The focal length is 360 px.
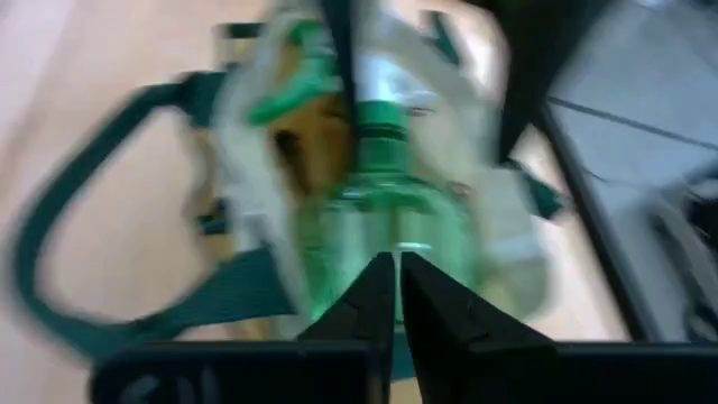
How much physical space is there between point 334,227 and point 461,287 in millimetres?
43

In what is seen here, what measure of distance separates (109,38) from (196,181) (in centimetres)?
15.2

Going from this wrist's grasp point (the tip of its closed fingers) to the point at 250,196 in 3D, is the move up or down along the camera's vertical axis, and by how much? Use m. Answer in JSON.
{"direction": "up", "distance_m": 0.021}

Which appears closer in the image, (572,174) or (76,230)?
(76,230)

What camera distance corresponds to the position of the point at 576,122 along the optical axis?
2.301 m

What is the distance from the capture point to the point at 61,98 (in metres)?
0.253

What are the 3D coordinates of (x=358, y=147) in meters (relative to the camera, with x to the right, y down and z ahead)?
(-0.001, -0.018, 0.115)

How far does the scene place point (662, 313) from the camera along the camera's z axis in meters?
1.656

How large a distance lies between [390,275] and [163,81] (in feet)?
0.943

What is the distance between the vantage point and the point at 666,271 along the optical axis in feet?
6.000

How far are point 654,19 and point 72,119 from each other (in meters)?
5.505

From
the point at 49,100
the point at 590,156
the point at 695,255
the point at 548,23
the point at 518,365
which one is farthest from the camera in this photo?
the point at 590,156

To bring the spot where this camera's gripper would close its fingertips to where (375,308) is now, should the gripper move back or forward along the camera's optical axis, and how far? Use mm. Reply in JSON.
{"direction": "back", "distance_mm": 40}

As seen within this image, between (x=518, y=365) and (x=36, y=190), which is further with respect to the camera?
(x=36, y=190)

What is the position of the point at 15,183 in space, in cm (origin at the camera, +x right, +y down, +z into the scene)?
(-20.9, -1.3, 21.6)

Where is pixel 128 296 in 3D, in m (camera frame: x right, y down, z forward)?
(-0.135, 0.053, 0.208)

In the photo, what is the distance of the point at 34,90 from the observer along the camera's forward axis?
0.248 m

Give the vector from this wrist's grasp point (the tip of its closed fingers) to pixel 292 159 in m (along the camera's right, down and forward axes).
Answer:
(-0.033, -0.033, 0.009)

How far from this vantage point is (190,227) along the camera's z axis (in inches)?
9.49

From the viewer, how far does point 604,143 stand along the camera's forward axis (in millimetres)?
2295

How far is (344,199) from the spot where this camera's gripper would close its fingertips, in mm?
26

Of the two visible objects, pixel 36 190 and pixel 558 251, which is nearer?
pixel 36 190

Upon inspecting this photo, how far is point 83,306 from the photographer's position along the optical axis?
0.198 m

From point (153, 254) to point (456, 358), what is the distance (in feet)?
0.719

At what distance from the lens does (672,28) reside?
4044mm

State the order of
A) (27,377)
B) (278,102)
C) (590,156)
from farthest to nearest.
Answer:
(590,156)
(27,377)
(278,102)
